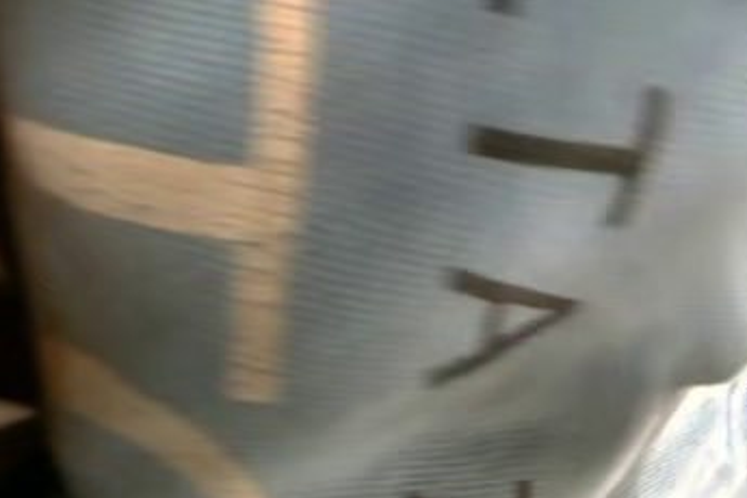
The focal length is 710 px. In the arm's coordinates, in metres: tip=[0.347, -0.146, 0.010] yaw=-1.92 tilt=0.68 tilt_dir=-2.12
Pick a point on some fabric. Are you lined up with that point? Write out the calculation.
Fabric: at (652, 68)
Where the gripper would land if it went straight down: (463, 428)
Offset right in the image ≈ 0.020 m
Offset up in the image ≈ 0.051 m
Image right, in the arm's axes = (cos(yaw), sin(yaw)) = (cos(-1.92), sin(-1.92)) = (-0.342, -0.940)
Image up, in the arm's axes = (-sin(yaw), cos(yaw)) = (0.940, -0.342)
Move = offset right × image right + offset up × image up = 0.020 × (-0.342, -0.940) + 0.051 × (0.940, -0.342) = (0.041, -0.036) m
Target = tip + move = (0.347, -0.146) + (0.041, -0.036) = (0.388, -0.182) m
Length of the move = √(0.041² + (-0.036)²) = 0.055 m
Lined up (within 0.02 m)? 0.055 ≥ 0.02, so no
